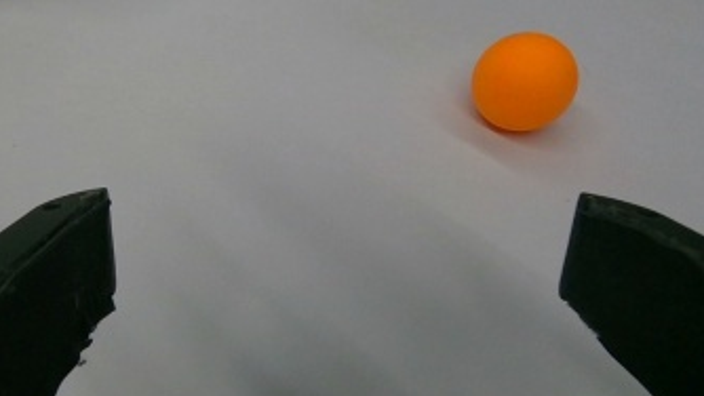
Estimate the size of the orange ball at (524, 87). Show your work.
True size ≈ 3.9 cm
Endpoints: (524, 34), (524, 131)
Size in pixels = 131 - 34 = 97 px
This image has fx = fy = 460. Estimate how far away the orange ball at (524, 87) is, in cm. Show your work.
Depth = focal length · true size / size in pixels = 460 · 3.9 / 97 = 18.5 cm
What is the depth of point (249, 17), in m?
0.25
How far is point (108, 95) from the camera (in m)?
0.22
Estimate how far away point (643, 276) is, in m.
0.08
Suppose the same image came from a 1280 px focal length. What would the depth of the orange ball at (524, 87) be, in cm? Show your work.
Depth = focal length · true size / size in pixels = 1280 · 3.9 / 97 = 51.5 cm
